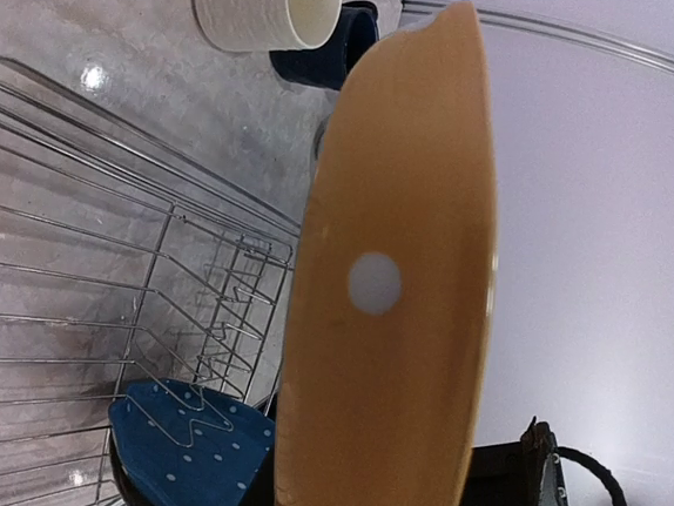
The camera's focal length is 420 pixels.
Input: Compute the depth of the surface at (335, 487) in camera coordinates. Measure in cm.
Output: 5.6 centimeters.
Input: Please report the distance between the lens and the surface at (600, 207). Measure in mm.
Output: 649 millimeters.
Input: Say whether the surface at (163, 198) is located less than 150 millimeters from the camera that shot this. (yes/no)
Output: No.
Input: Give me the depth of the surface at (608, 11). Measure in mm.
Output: 500 millimeters.
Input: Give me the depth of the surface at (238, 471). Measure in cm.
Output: 30.0 centimeters.
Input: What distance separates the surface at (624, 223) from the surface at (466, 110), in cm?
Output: 77.0 centimeters.
